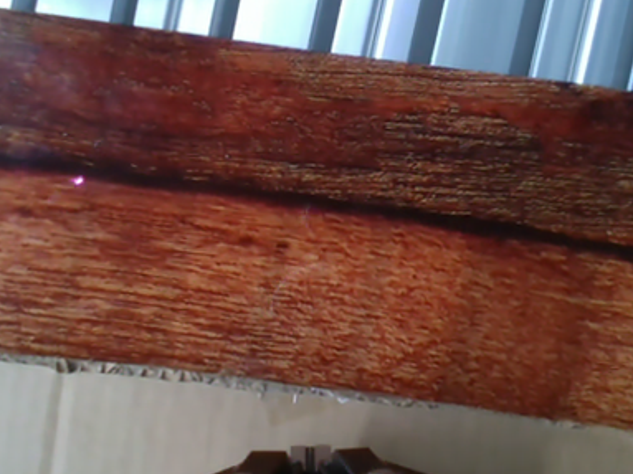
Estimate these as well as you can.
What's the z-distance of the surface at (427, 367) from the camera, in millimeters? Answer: 295mm
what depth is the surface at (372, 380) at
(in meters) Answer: 0.296m
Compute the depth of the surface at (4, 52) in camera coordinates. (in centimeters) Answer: 30.3cm
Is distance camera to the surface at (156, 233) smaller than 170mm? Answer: no
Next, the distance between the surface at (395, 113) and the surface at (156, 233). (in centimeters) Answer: 10.7cm
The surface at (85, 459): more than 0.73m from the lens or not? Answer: no
